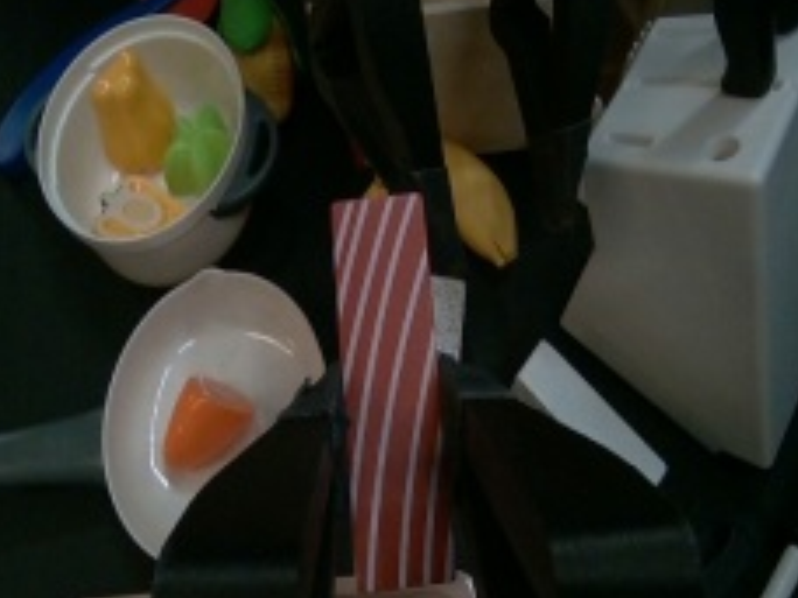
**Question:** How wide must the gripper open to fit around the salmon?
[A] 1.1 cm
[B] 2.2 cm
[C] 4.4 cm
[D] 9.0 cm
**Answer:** [B]

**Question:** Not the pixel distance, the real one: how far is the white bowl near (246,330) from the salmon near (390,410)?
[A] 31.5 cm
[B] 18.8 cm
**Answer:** [B]

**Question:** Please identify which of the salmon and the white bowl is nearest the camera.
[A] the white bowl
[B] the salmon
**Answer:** [B]

